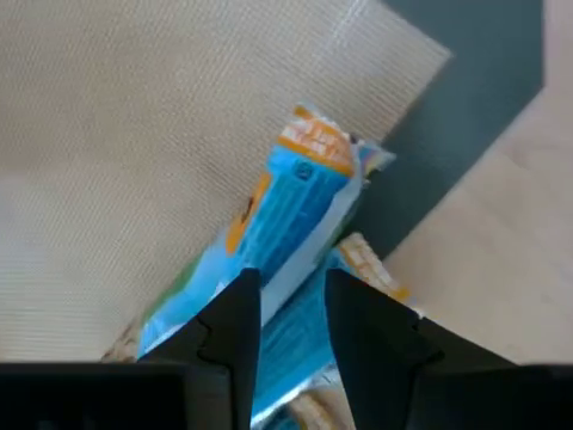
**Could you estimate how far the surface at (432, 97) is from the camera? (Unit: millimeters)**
128 millimeters

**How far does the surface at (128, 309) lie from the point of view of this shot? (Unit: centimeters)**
16.9 centimeters

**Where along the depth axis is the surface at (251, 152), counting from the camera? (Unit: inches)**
5.6 inches

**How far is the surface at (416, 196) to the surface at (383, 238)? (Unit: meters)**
0.018 meters

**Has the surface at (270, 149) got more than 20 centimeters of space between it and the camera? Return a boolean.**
false

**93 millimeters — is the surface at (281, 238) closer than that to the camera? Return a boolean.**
false

